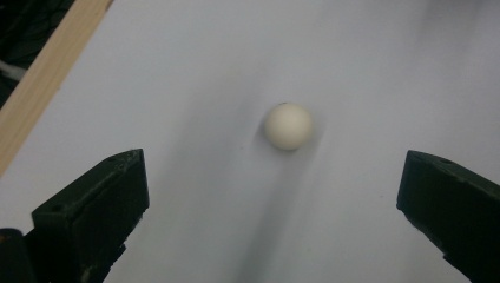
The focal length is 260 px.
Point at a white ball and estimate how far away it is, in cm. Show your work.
Position in the image: (289, 120)
Endpoints: (264, 126), (311, 126)
Apparent size = 311 − 264 = 47 px
Real size ≈ 3.9 cm
Depth = focal length × real size ÷ apparent size = 260 × 3.9 ÷ 47 = 21.6 cm
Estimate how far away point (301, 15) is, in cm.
28.1
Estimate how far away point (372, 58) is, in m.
0.251
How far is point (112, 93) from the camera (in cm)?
29.6
